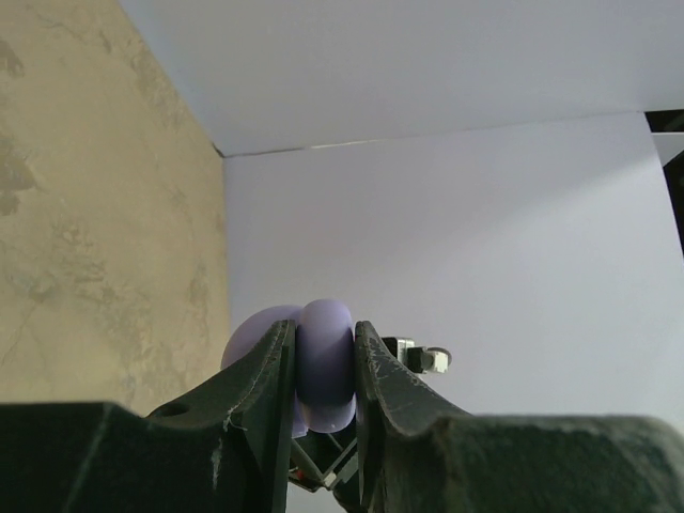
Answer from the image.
In this image, point (540, 109) is behind point (373, 367) by roughly 744mm.
The depth of point (481, 277) is 821mm.
The range from the camera to point (186, 294) is 580mm.
From the camera's viewpoint, the closer of point (16, 340) and point (202, 235) is point (16, 340).
The distance between the lens and point (145, 95) is 517mm.
The actual distance between point (481, 277) and point (16, 340) is close to 731mm.
